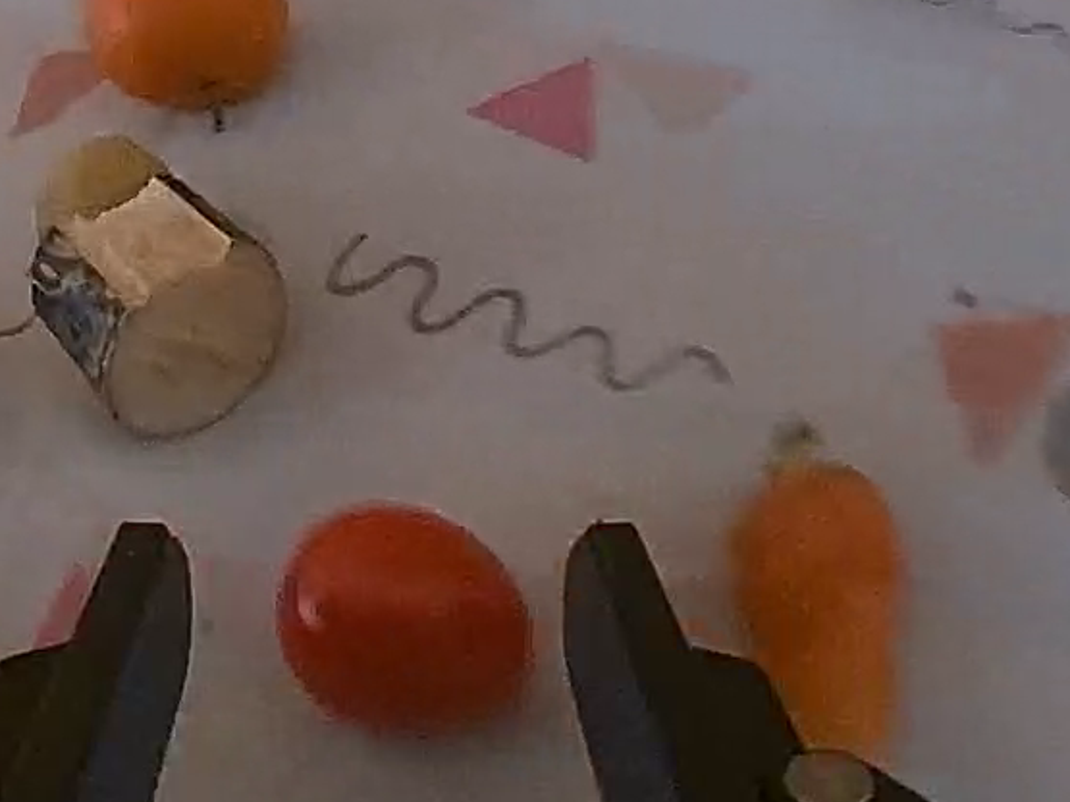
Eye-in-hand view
If you extend the line from the orange at x=189, y=18 through the carrot beyond the carrot, does it keep heading left or right horizontally?
Right.
If fog creeps into the image from the bottom edge, which of the orange at x=189, y=18 or the carrot is swallowed first?
The carrot.
Along the image's horizontal, which way should someone push the carrot to move it toward the small red tomato at x=403, y=627, left or right?
Left.
Seen from the camera, does reaching the small red tomato at x=403, y=627 from its right put the hand between the orange at x=189, y=18 and the small red tomato at x=403, y=627?
No.
If someone denied that the orange at x=189, y=18 is nearer the camera than the carrot, would they be right or wrong?
Right.
Flicking between left and right images of a stereo camera here, which would appear to jump more: the small red tomato at x=403, y=627 or the orange at x=189, y=18?
The small red tomato.
